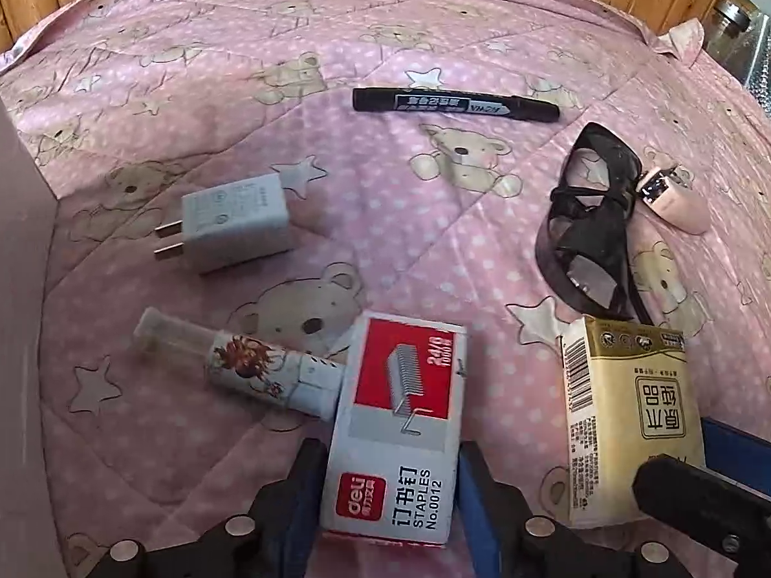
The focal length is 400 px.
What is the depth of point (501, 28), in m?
0.292
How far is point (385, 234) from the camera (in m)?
0.161
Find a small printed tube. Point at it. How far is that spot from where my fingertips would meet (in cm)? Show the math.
Where the fingertips would meet: at (388, 452), depth ≈ 13.1 cm
Small printed tube: at (283, 378), depth ≈ 12.4 cm
Forward = object depth - fingertip depth = 12.4 - 13.1 = -0.7 cm
Right of the fingertips ≈ -3.3 cm
Down from the fingertips ≈ -2.5 cm
Straight-line distance = sqrt(forward^2 + right^2 + down^2) = sqrt((-0.7)^2 + (-3.3)^2 + (-2.5)^2) = 4.2 cm
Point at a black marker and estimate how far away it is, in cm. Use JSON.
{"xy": [365, 98], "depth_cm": 19.2}
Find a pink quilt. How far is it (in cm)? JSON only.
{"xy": [218, 69], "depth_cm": 21.0}
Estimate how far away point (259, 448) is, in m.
0.122
